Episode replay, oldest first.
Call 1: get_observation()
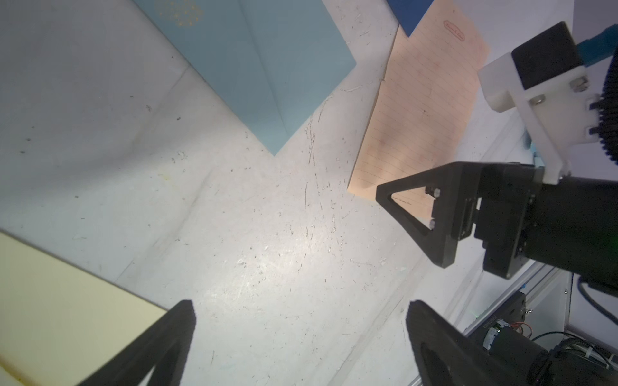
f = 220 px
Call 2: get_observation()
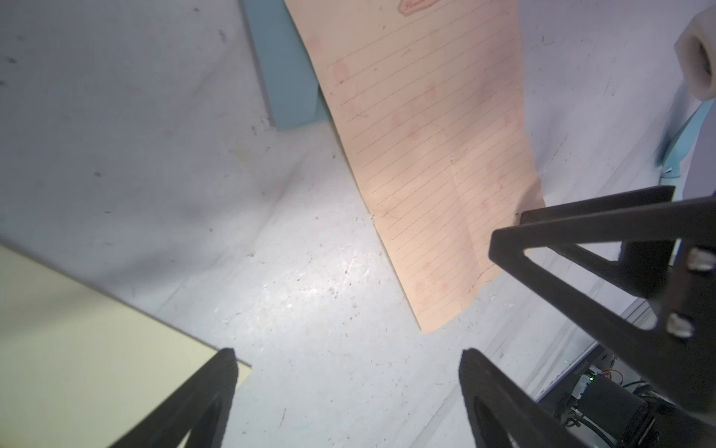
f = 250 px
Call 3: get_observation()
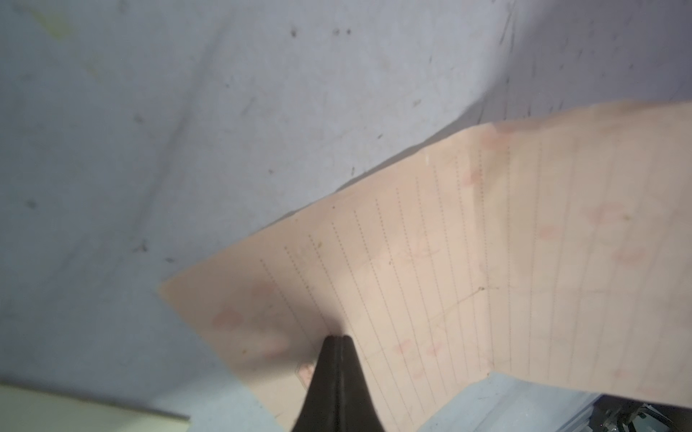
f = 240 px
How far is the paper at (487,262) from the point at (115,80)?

It comes to 5.1 inches.

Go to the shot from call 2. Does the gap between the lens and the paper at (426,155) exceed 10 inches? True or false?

False

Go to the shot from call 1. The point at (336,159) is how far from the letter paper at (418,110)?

The distance is about 4.5 inches.

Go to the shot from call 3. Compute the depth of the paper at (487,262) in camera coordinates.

Its depth is about 4.1 inches.

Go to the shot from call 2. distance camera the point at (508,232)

I'd say 4.9 inches.

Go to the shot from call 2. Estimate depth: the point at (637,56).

It's 9.2 inches away.

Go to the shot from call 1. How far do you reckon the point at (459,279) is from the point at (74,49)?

Just about 18.3 inches.

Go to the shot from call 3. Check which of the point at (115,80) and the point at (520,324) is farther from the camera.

My answer is the point at (520,324).

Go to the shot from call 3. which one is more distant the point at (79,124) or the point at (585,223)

That's the point at (585,223).

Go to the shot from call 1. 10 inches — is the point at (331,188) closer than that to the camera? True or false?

True

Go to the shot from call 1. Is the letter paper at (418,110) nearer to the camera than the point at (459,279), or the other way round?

Looks like the letter paper at (418,110).

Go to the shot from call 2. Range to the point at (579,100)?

Looks like 8.4 inches.

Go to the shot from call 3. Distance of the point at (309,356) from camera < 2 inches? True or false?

False

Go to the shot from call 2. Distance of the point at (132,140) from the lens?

I'd estimate 3.8 inches.

